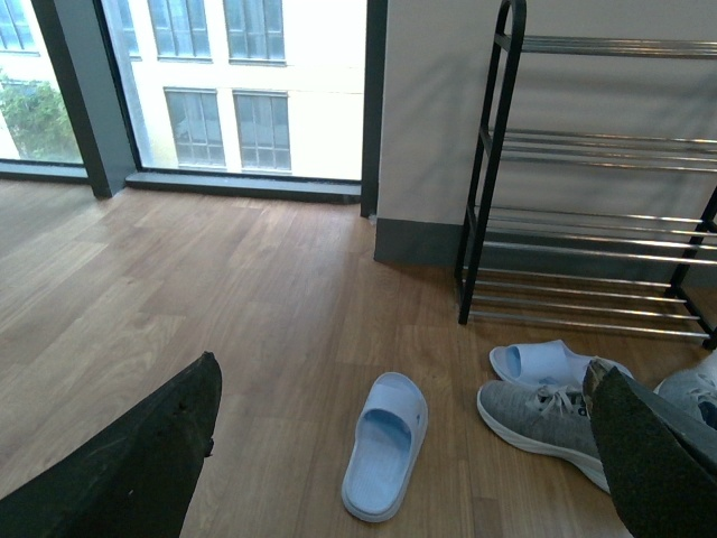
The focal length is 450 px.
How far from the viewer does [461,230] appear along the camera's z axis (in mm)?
1023

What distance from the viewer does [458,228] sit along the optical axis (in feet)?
3.352

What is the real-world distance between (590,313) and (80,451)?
99.0 cm

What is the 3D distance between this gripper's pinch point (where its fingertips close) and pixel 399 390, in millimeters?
570

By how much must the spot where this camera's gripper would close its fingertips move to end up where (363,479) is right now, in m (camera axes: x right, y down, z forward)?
(-0.001, 0.246, 0.481)

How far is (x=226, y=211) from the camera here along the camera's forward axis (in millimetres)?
1373

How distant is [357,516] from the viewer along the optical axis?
556mm

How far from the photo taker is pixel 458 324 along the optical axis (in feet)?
2.873

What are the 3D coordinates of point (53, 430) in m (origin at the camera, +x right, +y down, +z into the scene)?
(-0.461, 0.235, 0.669)

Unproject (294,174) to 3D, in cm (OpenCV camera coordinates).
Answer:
(-23.4, -37.0, 164.0)

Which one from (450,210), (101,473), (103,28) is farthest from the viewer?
(103,28)

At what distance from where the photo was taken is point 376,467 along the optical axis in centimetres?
59.6

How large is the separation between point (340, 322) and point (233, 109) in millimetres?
1033

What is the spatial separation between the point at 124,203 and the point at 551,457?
138.7 centimetres

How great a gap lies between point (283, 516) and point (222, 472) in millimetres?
112

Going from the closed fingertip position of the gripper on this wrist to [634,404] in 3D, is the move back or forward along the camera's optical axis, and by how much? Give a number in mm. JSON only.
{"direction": "back", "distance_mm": 21}

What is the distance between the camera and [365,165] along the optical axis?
4.017 feet

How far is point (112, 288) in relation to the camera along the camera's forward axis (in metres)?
1.002

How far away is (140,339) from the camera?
850 millimetres

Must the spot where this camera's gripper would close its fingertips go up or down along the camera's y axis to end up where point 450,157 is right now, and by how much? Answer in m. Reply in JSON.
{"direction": "up", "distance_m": 0.267}

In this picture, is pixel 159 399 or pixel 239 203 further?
pixel 239 203

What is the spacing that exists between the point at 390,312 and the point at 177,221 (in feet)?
2.467

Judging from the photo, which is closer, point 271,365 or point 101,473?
point 101,473

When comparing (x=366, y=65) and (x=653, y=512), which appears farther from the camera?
(x=366, y=65)

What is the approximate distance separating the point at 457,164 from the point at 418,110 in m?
0.140

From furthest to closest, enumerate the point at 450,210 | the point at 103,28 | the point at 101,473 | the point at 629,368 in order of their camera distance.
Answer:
the point at 103,28 > the point at 450,210 > the point at 629,368 > the point at 101,473

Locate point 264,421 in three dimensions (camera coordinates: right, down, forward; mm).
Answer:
(-144, 227, 689)
